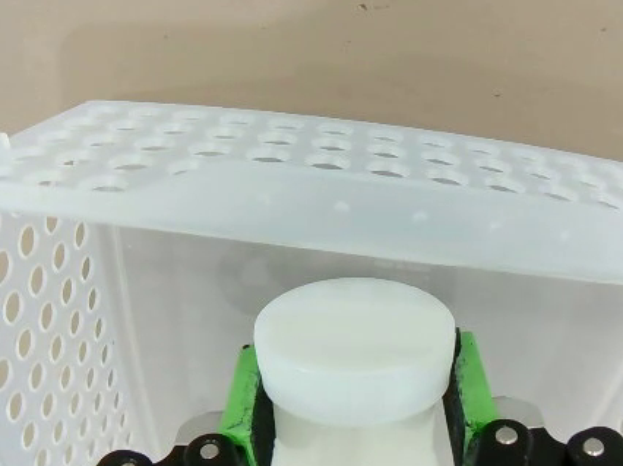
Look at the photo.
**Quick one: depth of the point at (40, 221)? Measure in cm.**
Around 12.8 centimeters.

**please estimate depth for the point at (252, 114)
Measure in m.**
Around 0.133 meters.

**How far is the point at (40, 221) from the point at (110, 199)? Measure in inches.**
Around 2.8 inches.

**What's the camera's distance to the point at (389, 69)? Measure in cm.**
Around 13.1 centimeters.

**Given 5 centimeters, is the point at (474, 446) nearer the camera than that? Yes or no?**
No.

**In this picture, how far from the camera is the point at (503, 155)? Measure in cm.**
Around 12.1 centimeters.

